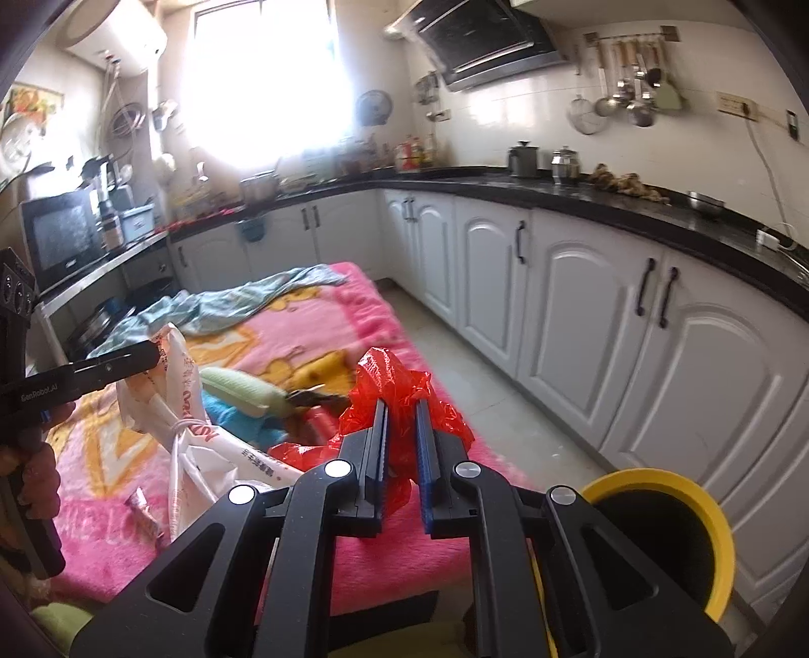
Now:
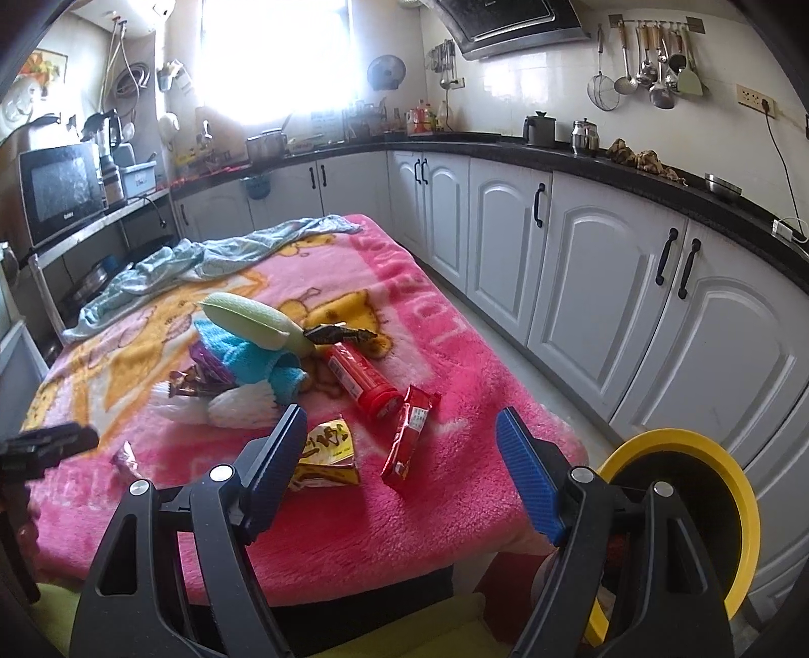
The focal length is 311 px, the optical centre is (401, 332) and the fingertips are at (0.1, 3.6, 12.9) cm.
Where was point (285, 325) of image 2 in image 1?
[266, 397]
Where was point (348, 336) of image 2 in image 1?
[324, 400]
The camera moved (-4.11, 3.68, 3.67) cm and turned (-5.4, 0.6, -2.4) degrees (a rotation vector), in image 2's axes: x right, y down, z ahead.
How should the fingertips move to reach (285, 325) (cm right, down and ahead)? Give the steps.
Same point in image 1: (266, 397)
Lens distortion: too large to triangulate
Estimated depth ≈ 23.0 cm
Right of the camera ≈ -9.0 cm
Down from the camera ≈ -0.5 cm
Offset = (right, down, depth) − fingertips = (-9.0, -0.5, 23.0) − (0.1, 3.6, 12.9) = (-9.1, -4.1, 10.1) cm
Between the fingers? no
